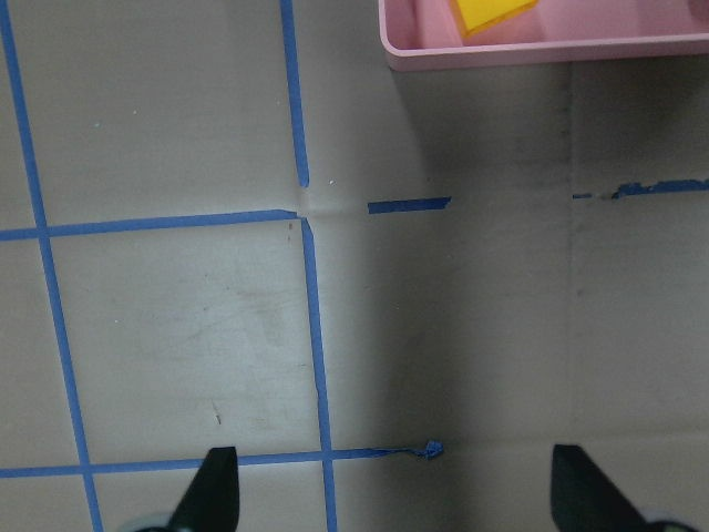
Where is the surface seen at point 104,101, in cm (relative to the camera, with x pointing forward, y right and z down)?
(44.5, -21.9, -14.5)

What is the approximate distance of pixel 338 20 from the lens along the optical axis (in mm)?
432

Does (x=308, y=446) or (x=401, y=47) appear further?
(x=308, y=446)

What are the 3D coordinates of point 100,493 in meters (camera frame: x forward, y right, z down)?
(0.515, -0.259, 0.227)

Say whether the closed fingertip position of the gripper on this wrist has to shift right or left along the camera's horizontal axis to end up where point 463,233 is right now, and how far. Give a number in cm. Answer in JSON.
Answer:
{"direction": "right", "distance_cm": 8.4}

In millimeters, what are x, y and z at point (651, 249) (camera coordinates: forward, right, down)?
(466, 267, -17)

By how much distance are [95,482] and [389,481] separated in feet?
0.96

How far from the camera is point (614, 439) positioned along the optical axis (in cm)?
50.1

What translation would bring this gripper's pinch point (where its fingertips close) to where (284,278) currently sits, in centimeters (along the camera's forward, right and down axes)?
(31.3, -8.0, -4.8)

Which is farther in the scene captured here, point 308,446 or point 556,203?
point 308,446

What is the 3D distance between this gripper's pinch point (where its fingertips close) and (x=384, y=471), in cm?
37.7

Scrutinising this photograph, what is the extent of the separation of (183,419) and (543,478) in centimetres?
35.9

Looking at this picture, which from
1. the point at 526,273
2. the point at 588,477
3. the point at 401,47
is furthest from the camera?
the point at 526,273

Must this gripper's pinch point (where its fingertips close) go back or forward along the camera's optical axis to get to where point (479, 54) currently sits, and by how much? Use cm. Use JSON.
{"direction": "forward", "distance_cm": 19.9}

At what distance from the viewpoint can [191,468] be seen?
0.51 m

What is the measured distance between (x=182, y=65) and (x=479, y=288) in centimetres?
32.7

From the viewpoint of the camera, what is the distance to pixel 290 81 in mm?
441

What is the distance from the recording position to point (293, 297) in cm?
47.7

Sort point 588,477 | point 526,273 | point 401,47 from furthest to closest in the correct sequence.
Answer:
point 526,273
point 401,47
point 588,477

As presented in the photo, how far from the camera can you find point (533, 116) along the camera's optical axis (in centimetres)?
44.5

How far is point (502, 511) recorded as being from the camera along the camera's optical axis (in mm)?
516

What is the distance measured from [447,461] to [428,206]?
25.1 cm

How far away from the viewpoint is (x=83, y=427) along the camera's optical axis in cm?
50.2

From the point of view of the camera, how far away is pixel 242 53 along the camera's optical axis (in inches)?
17.21

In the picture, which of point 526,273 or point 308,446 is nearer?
point 526,273

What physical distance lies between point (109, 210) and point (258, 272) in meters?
0.14

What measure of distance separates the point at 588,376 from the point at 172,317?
1.304 feet
